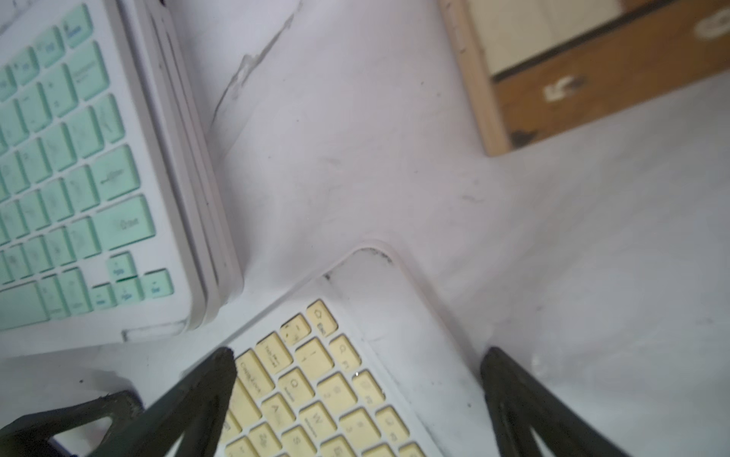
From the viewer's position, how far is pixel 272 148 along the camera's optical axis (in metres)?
0.108

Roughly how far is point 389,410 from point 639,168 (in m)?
0.120

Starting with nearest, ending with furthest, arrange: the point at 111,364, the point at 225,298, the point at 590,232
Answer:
the point at 590,232 → the point at 225,298 → the point at 111,364

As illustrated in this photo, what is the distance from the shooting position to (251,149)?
110mm

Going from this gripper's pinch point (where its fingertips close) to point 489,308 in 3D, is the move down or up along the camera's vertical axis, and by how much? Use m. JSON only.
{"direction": "up", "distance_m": 0.020}

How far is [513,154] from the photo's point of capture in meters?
0.085

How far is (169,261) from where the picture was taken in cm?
9.1

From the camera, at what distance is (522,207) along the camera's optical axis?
3.42 inches

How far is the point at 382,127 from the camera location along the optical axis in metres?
0.095

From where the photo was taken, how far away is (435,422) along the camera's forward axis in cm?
10.5

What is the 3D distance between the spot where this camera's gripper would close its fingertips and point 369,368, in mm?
17

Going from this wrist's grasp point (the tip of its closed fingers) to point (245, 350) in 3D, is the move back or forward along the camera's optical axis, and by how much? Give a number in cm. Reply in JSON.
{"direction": "forward", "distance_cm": 3.1}

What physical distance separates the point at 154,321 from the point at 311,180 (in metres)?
0.078

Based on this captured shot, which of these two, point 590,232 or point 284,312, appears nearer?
point 590,232

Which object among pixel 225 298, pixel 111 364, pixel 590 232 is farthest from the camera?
pixel 111 364

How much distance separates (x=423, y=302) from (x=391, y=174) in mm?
48

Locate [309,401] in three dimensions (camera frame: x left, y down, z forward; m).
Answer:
(0.022, 0.079, 0.119)

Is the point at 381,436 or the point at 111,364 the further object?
the point at 111,364

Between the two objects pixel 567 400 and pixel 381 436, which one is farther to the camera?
pixel 381 436

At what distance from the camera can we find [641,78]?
5.3cm

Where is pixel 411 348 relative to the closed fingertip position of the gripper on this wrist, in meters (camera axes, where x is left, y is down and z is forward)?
(-0.022, -0.002, 0.009)

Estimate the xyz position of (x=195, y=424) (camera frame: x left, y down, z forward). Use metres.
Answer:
(0.051, 0.061, 0.081)

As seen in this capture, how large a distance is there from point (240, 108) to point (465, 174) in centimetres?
9.5

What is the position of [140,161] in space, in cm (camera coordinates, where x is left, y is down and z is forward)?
(7.5, -1.9, 8.8)

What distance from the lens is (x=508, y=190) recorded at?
0.286 feet

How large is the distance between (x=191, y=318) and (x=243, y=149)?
6.5 centimetres

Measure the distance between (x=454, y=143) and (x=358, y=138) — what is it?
1.37 inches
